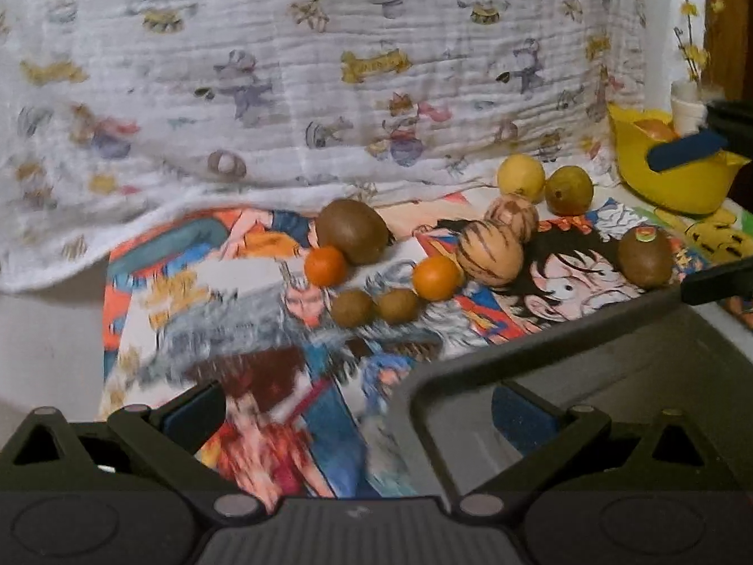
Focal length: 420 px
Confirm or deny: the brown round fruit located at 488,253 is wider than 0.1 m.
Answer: no
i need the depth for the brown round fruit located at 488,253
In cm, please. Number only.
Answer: 30.0
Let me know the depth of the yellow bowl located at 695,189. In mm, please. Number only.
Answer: 380
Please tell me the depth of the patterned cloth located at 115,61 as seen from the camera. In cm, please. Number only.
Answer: 29.4
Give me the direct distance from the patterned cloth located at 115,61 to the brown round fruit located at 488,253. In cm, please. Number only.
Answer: 36.4
